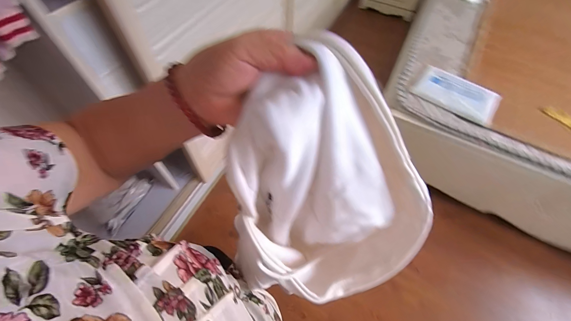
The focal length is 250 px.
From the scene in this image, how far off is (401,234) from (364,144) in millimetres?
139

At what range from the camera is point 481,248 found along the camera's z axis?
47.54 inches

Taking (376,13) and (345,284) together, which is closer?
(345,284)

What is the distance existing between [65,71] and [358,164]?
2.672ft

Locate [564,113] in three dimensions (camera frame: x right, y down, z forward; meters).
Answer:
(1.175, -0.196, 1.066)

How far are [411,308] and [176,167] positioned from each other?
4.041 ft

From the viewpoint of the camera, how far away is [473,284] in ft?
3.739

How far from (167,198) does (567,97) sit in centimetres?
190.3

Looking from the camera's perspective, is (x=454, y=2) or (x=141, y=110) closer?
(x=141, y=110)

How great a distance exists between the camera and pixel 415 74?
45.59 inches

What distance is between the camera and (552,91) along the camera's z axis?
1163 millimetres

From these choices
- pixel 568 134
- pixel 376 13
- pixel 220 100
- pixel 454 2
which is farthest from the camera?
pixel 376 13

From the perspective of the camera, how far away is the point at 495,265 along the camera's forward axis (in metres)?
1.165

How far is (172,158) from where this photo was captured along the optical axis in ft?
3.863

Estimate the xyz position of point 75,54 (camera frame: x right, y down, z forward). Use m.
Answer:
(-0.511, -0.257, 0.616)

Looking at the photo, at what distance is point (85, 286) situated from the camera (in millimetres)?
172

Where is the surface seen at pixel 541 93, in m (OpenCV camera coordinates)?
(1.180, -0.309, 1.167)

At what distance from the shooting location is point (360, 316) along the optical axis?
1074mm

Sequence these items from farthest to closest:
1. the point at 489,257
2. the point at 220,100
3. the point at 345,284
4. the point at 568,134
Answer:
the point at 489,257
the point at 568,134
the point at 345,284
the point at 220,100

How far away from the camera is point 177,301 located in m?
0.186

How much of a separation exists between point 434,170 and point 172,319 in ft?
4.296

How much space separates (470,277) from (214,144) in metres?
1.315

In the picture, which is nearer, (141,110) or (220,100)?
(220,100)
